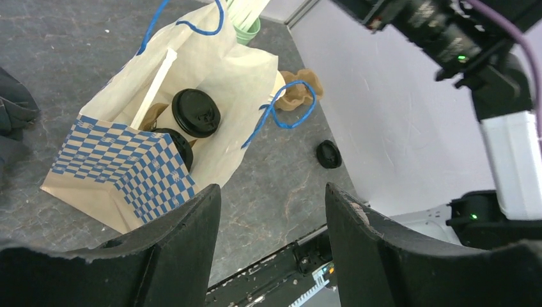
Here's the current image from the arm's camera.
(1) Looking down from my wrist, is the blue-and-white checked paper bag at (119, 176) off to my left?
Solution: yes
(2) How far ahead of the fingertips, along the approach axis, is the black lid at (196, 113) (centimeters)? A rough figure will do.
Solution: about 27 cm
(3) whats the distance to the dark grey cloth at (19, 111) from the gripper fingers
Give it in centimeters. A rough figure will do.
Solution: about 40 cm
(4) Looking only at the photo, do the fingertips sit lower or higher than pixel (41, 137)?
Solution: lower
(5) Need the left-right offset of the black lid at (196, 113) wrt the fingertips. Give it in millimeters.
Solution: left 128 mm
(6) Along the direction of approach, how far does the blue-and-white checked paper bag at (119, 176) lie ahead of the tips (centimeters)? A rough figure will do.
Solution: about 12 cm
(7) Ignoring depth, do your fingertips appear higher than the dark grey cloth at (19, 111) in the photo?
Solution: no
